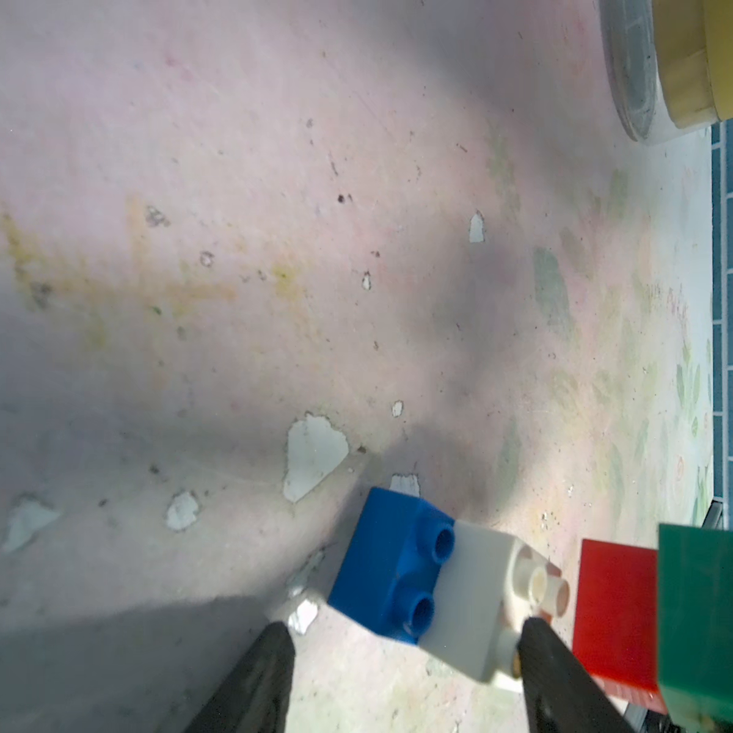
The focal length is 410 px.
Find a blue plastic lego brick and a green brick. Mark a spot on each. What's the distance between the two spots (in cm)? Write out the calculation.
Blue plastic lego brick: pixel (402, 540), depth: about 9.9 cm
Green brick: pixel (719, 660), depth: about 8.9 cm
Difference in the image plane: about 7.3 cm
Depth difference = 9.9 - 8.9 = 1.0 cm
Straight-line distance = sqrt(difference in the image plane^2 + depth difference^2) = sqrt(7.3^2 + 1.0^2) = 7.4 cm
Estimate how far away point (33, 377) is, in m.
0.063
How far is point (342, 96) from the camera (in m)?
0.100
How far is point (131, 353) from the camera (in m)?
0.072
